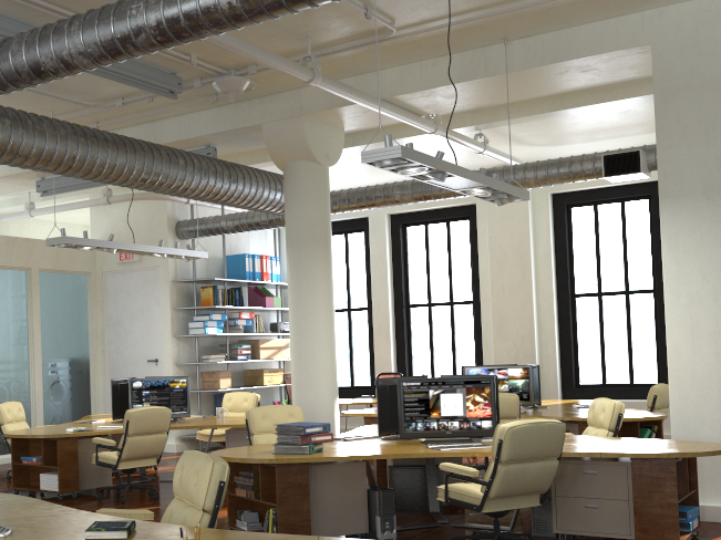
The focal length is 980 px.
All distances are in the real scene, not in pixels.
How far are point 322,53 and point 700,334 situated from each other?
13.6 feet

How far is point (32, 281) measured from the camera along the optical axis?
14830mm

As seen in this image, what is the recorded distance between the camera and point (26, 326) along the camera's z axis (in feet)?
48.3

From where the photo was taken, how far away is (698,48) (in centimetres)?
947

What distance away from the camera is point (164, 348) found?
614 inches

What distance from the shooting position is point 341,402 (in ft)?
51.4

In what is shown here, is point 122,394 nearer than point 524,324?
Yes

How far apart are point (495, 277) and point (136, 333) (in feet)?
19.4

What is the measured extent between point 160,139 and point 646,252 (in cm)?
1461

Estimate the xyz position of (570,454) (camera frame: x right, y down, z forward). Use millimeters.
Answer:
(1500, 1369, 7795)

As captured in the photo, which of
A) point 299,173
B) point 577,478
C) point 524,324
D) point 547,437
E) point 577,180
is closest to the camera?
point 547,437

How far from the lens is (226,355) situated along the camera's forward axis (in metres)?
15.8

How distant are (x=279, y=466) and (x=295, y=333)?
12.5ft

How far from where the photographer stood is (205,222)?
51.4ft

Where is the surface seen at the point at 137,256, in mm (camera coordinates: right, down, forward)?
(-3569, -251, 15803)

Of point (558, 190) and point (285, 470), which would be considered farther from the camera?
point (558, 190)

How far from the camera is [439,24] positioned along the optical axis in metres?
9.41

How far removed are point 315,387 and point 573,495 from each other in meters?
3.71

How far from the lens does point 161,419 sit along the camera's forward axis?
1026 centimetres

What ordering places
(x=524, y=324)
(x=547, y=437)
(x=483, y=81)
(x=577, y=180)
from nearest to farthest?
(x=547, y=437) < (x=483, y=81) < (x=577, y=180) < (x=524, y=324)

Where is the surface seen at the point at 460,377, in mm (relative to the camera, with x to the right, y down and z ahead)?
(803, 910, 8665)

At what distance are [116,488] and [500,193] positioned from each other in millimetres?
4913

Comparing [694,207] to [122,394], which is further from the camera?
[122,394]
